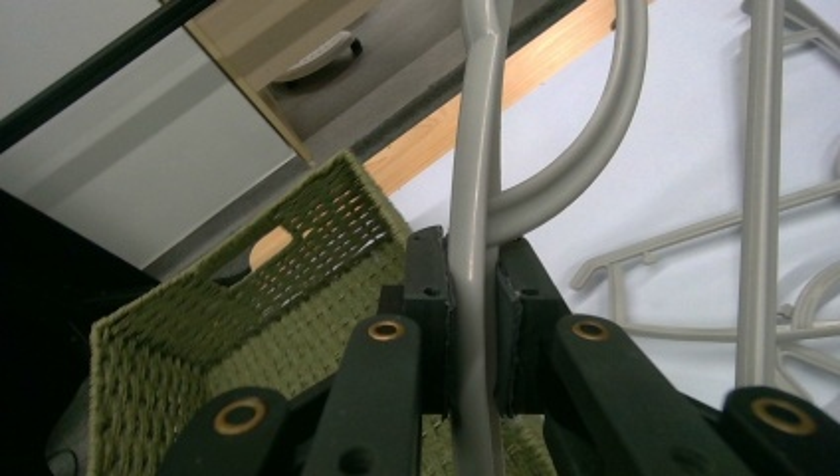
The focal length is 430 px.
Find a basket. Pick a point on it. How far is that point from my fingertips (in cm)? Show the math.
Where the fingertips would meet: at (457, 266), depth ~ 11.4 cm
Basket: at (214, 336), depth ~ 41.5 cm
Forward = object depth - fingertip depth = 41.5 - 11.4 = 30.1 cm
Right of the fingertips ~ -20.9 cm
Down from the fingertips ~ 8.8 cm
Distance = sqrt(forward**2 + right**2 + down**2) = sqrt(30.1**2 + (-20.9)**2 + 8.8**2) = 37.7 cm
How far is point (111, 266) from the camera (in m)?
1.16
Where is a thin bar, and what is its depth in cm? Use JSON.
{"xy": [78, 84], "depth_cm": 81.8}
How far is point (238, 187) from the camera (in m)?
1.47
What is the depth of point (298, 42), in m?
1.31
